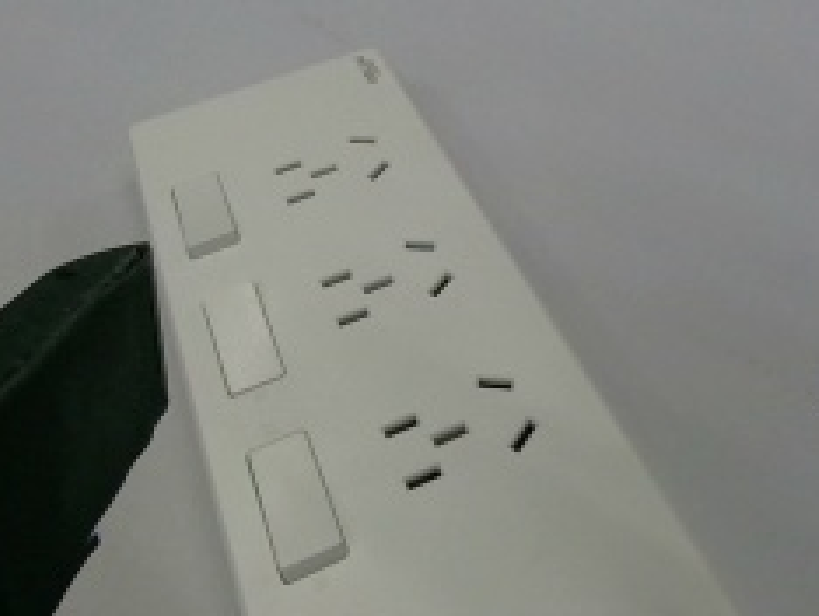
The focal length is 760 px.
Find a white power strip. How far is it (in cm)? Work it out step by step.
Pixel: (446, 509)
Edges: (206, 457), (563, 344)
Apparent size = sqrt((563 - 206)^2 + (457 - 344)^2) = 374 px
Actual size ≈ 8.3 cm
Distance from the camera = focal length * actual size / apparent size = 760 * 8.3 / 374 = 16.9 cm
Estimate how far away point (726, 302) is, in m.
0.209
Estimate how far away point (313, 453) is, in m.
0.163
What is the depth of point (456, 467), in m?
0.160
